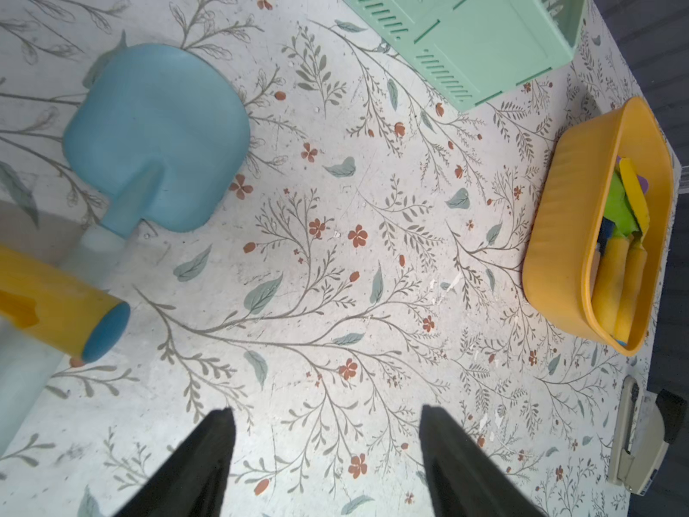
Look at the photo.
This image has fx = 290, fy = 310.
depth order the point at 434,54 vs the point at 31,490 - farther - the point at 434,54
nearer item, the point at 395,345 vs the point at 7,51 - the point at 7,51
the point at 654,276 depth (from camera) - 36 centimeters
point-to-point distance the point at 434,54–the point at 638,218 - 29 centimeters
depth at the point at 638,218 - 34 centimeters
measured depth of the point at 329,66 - 20 centimeters
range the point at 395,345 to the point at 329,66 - 20 centimeters
